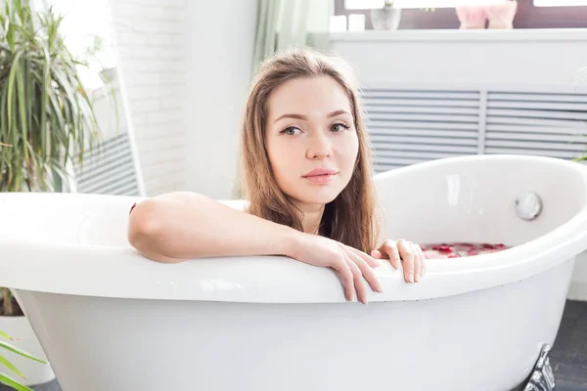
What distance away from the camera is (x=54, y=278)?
1273 millimetres

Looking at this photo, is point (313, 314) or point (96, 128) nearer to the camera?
point (313, 314)

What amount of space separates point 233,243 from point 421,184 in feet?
4.77

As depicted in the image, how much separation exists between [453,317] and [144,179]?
225 cm

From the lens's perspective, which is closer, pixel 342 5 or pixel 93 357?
pixel 93 357

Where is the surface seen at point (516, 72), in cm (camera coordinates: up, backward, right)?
(48, -312, 87)

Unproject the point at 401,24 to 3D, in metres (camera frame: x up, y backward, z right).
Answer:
(0.78, -3.64, 0.49)

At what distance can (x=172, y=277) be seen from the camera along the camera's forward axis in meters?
1.27

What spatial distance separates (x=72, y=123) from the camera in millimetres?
2330

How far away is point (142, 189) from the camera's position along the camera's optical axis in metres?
3.27

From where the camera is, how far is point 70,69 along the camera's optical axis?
2.33 m

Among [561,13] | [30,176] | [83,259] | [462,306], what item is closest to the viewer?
[83,259]

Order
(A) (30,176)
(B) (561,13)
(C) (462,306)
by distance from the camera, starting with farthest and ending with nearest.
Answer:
(B) (561,13)
(A) (30,176)
(C) (462,306)

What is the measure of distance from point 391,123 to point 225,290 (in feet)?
7.27

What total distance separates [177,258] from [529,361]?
44.5 inches

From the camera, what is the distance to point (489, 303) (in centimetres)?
169

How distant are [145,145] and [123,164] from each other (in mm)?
446

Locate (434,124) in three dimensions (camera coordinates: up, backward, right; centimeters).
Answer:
(29, -331, 59)

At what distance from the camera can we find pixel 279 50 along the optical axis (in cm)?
348

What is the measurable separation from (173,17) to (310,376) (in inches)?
104

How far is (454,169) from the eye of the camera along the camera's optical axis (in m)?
2.65

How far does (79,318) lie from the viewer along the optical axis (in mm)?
1365

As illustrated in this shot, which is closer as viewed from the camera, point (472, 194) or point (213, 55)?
point (472, 194)
